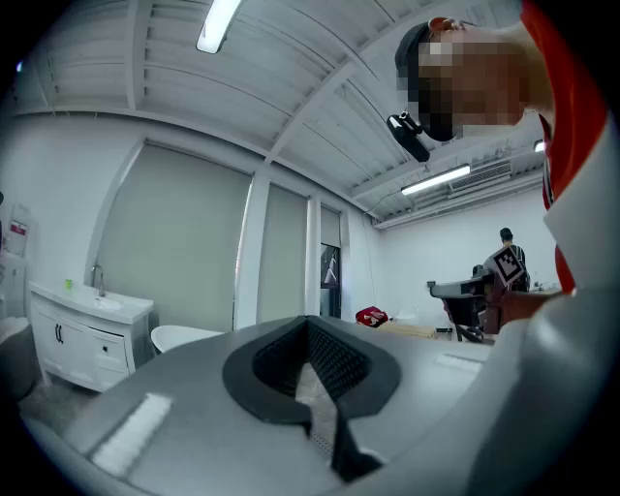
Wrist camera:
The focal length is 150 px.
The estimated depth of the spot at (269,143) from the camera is 1.69 m.
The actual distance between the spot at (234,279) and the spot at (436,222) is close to 4.10 m.
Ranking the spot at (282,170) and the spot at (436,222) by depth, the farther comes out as the spot at (436,222).
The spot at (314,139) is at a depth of 1.70 m.
